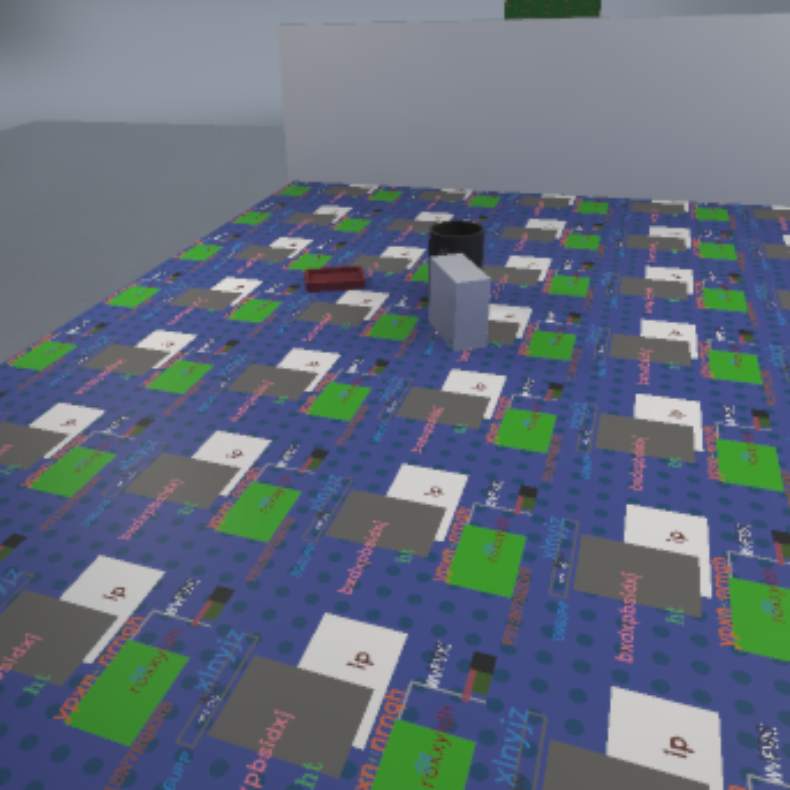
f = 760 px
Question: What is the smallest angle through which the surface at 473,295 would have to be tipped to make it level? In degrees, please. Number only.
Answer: 90

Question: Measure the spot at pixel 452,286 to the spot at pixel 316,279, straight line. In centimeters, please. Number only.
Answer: 30

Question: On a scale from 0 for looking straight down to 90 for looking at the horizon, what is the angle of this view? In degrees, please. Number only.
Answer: 60

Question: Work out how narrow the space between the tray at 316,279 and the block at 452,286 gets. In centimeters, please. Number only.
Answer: 15

